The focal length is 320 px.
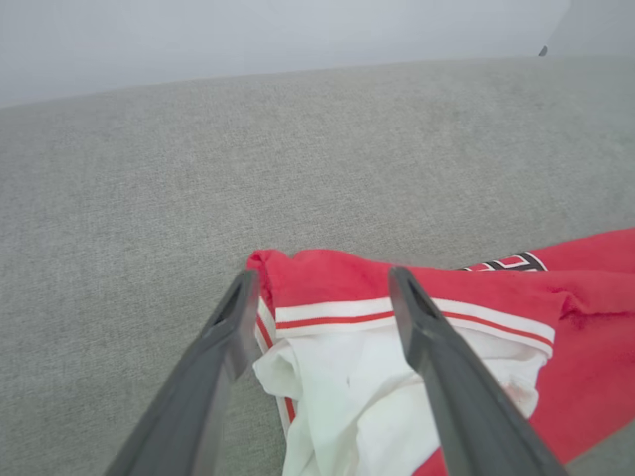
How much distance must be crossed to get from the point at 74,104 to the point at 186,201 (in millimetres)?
186

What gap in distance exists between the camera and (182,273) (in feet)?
0.701

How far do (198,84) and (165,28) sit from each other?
16.2 centimetres

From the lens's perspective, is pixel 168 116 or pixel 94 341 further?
pixel 168 116

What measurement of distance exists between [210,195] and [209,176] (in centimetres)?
2.1

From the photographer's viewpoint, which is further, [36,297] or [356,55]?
[356,55]

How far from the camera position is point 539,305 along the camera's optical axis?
0.607ft

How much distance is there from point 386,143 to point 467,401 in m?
0.265

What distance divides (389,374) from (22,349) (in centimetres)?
21.3

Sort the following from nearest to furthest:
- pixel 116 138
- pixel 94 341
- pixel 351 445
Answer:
pixel 351 445
pixel 94 341
pixel 116 138

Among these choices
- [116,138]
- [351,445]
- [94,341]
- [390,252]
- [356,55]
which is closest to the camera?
[351,445]

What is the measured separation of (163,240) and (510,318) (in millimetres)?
228

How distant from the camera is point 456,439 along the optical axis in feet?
0.189

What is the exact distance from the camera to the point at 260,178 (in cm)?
26.2

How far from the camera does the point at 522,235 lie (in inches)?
9.77

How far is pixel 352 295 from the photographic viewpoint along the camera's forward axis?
7.31 inches

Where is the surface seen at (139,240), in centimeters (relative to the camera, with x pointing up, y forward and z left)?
(-0.2, 22.5, 12.3)

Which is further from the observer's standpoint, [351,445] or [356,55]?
[356,55]

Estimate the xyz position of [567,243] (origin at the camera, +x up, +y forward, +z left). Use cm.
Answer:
(-0.4, 24.2, -19.7)

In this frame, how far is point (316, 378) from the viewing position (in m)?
0.157

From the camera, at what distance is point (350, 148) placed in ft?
0.943

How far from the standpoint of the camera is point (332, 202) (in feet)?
0.826

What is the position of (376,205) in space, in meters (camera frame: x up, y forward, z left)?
(0.025, 0.253, -0.047)
